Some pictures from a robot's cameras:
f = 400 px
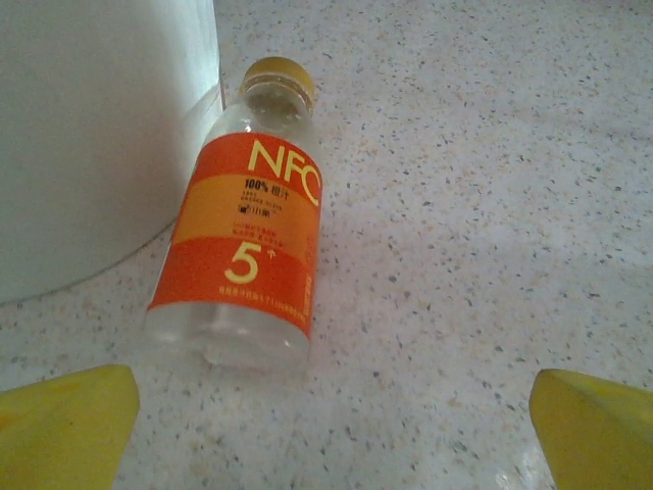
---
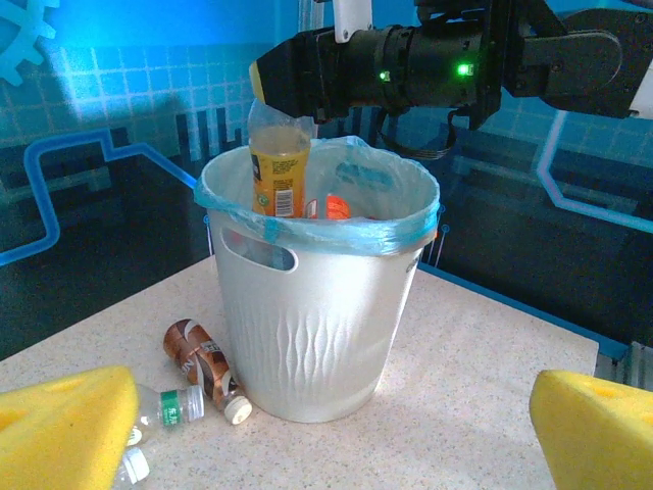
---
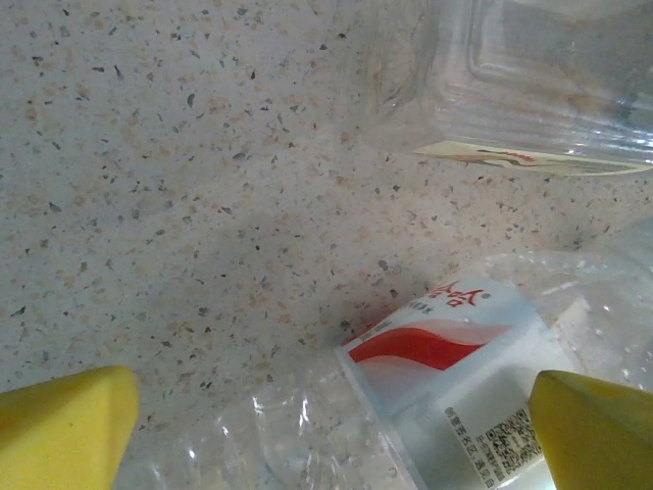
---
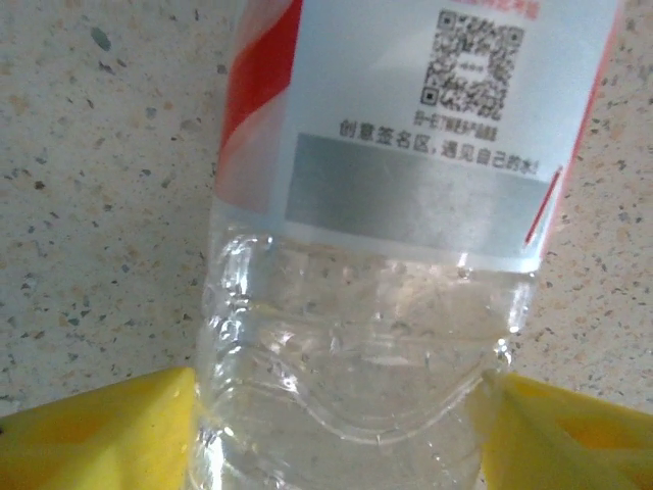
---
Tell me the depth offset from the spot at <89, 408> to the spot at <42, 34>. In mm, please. From the camera, the spot at <42, 34> is more distant than the spot at <89, 408> by 24 mm.
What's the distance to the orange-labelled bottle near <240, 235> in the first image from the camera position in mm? The depth of the orange-labelled bottle near <240, 235> in the first image is 132 mm.
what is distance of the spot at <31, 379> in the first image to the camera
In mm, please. Along the camera's viewing axis, the spot at <31, 379> in the first image is 165 mm out.
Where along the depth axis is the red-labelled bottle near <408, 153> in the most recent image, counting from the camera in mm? The image puts the red-labelled bottle near <408, 153> in the most recent image at a depth of 52 mm.
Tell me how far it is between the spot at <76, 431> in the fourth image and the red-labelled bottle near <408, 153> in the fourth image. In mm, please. Straight-line distance, the spot at <76, 431> in the fourth image to the red-labelled bottle near <408, 153> in the fourth image: 71 mm.
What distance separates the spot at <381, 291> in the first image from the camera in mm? From where the picture was taken, the spot at <381, 291> in the first image is about 192 mm away.
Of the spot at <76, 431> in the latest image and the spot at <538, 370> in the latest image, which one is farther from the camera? Given the spot at <538, 370> in the latest image and the spot at <76, 431> in the latest image, the farther one from the lens is the spot at <538, 370> in the latest image.
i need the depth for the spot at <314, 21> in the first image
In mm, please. The camera is separated from the spot at <314, 21> in the first image by 291 mm.
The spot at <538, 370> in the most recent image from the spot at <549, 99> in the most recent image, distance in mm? In the real scene, the spot at <538, 370> in the most recent image and the spot at <549, 99> in the most recent image are separated by 124 mm, point to point.
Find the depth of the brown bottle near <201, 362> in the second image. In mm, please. Seen from the camera, the brown bottle near <201, 362> in the second image lies at a depth of 524 mm.
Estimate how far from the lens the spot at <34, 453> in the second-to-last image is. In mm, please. By my estimate, the spot at <34, 453> in the second-to-last image is 64 mm from the camera.
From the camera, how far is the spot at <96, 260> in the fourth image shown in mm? Along the camera's viewing axis, the spot at <96, 260> in the fourth image shown is 112 mm out.
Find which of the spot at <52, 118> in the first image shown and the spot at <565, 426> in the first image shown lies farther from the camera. Given the spot at <52, 118> in the first image shown and the spot at <565, 426> in the first image shown, the farther one from the lens is the spot at <52, 118> in the first image shown.
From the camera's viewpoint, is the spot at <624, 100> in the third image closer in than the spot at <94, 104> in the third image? no
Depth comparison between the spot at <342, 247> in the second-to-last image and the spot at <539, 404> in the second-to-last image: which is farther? Of the spot at <342, 247> in the second-to-last image and the spot at <539, 404> in the second-to-last image, the more distant from the viewpoint is the spot at <342, 247> in the second-to-last image.
